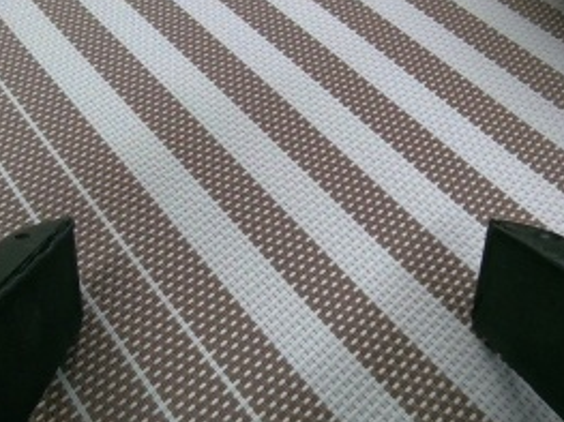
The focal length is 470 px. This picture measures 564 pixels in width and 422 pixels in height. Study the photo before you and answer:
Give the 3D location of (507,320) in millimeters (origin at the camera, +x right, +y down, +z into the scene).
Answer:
(39, 19, 84)

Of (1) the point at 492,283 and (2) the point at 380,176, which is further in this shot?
(2) the point at 380,176

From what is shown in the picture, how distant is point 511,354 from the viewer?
0.084 metres

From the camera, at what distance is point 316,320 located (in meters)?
0.099

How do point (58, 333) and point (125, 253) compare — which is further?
point (125, 253)

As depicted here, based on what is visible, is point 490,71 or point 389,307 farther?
point 490,71

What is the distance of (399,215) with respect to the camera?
0.113 metres

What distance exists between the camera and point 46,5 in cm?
13.8

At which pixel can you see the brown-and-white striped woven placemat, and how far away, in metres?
[232, 174], 0.114 metres

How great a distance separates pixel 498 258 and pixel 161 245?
68mm

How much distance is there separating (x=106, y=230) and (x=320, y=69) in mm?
74

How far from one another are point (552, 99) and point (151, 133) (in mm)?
109

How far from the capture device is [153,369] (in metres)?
0.091

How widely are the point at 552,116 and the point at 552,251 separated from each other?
0.229 ft

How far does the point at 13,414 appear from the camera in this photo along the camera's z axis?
0.063 m

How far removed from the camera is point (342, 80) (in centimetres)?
13.2

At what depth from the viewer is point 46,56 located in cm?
12.8

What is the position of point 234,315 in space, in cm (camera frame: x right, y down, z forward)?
(-1.0, 2.2, 9.8)
